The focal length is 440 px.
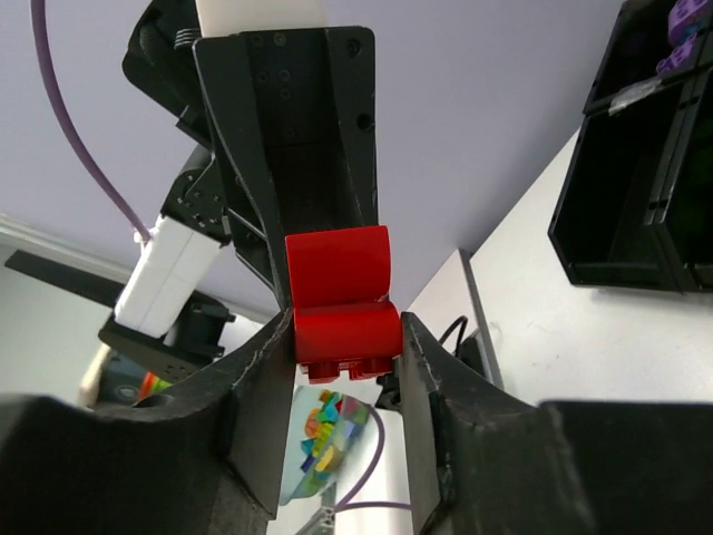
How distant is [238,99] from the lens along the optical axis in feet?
0.592

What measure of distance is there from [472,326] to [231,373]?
1.948 ft

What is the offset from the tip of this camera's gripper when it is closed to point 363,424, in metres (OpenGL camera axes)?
(0.002, -0.301, -0.727)

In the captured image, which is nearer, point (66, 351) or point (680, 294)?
point (680, 294)

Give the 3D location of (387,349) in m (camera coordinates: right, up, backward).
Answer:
(0.006, -0.025, -0.128)

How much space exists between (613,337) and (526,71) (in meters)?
0.374

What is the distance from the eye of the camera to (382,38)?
569 mm

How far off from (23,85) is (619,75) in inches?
30.15

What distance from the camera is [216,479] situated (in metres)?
0.068

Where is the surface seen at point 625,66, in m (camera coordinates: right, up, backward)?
(0.276, 0.211, -0.458)

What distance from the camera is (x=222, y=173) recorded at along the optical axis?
8.17 inches

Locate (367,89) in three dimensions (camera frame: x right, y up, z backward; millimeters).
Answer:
(1, 78, -193)

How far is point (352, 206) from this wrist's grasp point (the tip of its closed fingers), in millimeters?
60

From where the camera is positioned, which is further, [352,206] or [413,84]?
[413,84]

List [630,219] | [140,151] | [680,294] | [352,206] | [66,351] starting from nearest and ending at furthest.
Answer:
[352,206]
[680,294]
[630,219]
[140,151]
[66,351]

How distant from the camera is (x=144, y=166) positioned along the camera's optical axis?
681 millimetres

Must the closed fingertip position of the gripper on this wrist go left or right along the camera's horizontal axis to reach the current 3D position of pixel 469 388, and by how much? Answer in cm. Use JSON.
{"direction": "right", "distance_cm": 2.5}

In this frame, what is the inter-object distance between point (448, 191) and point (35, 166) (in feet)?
2.180

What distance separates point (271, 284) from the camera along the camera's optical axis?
194 mm

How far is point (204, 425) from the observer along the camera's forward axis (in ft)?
0.205

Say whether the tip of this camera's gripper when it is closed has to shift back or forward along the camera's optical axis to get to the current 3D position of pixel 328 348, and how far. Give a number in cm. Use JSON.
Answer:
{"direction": "back", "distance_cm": 2.2}

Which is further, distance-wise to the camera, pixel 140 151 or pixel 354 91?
pixel 140 151

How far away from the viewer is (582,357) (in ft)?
1.478

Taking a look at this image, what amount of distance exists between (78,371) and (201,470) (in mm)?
3194

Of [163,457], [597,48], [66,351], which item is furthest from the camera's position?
[66,351]

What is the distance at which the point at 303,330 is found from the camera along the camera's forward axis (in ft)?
0.416

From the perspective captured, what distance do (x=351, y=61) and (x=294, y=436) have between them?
1.025m
